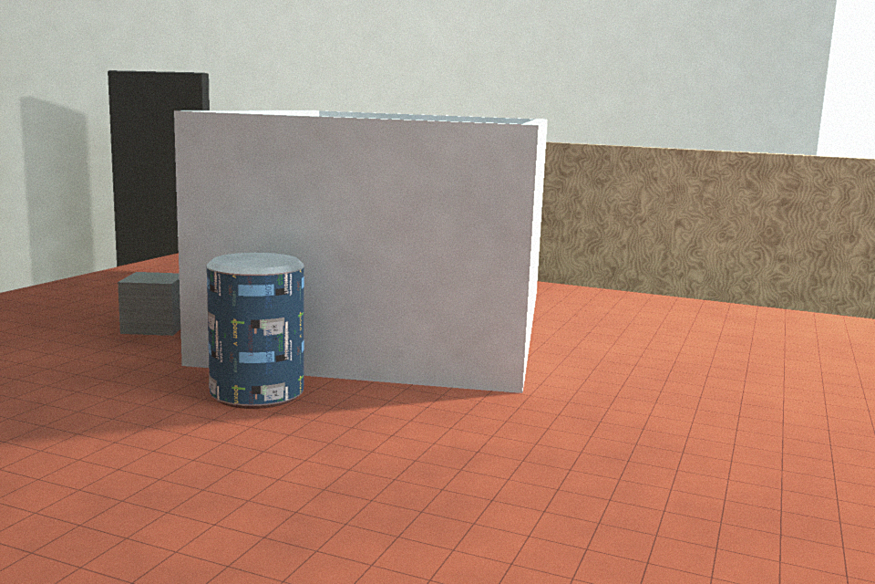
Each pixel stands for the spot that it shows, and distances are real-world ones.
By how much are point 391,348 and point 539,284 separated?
47.2 cm

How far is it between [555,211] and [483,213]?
25.12 inches

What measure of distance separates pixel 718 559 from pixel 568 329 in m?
0.474

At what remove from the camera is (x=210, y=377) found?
66.1 centimetres

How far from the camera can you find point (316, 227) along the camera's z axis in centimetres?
70.2

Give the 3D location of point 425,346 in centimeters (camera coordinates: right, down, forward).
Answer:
(-1.0, 4.6, 71.0)

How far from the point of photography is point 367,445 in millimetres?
587

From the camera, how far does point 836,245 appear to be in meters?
1.158

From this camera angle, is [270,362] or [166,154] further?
[166,154]

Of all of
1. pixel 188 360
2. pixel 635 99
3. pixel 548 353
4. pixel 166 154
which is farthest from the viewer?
pixel 635 99

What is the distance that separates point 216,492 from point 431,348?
24.9 cm

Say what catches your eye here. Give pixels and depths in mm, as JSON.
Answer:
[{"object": "cube", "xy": [149, 304], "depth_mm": 832}]

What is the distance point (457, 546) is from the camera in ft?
1.501

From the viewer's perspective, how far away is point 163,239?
3.109m

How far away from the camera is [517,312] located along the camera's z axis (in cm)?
69.3

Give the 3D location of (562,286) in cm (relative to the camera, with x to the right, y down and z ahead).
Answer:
(16.9, -0.8, 114.3)

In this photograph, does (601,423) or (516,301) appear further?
(516,301)

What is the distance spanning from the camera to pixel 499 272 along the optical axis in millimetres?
688
